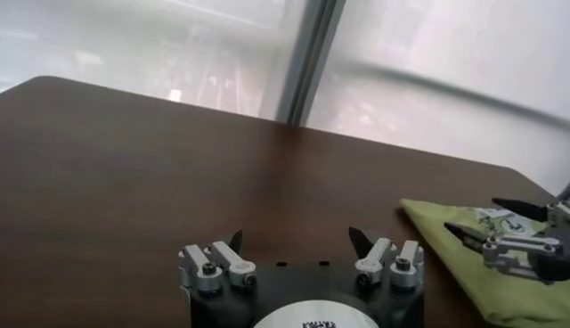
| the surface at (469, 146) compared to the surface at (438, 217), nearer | surface at (438, 217) |
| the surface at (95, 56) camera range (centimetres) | 66.8 |
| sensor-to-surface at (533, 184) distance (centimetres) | 76.0 |
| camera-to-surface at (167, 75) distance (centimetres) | 71.7 |
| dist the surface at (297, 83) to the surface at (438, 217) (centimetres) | 48.0 |
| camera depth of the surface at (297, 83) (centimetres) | 77.7 |
